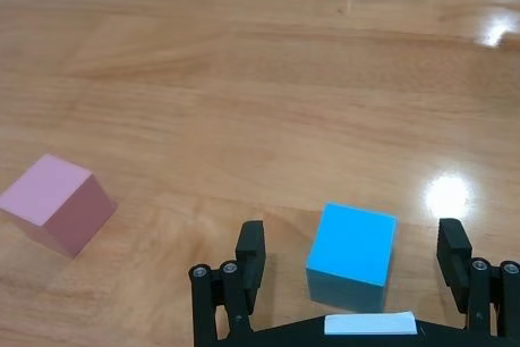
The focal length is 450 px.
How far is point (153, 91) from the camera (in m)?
0.284
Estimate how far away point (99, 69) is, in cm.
30.3
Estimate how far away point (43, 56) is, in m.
0.317
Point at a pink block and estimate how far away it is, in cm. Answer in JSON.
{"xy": [57, 203], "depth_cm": 19.0}
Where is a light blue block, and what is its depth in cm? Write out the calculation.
Location: (350, 254)
Edge pixels: (310, 251), (390, 266)
Size in the image = √((390 − 310)² + (266 − 251)²) = 81 px
Actual size ≈ 3.0 cm
Distance = focal length × actual size ÷ size in the image = 450 × 3.0 ÷ 81 = 16.7 cm
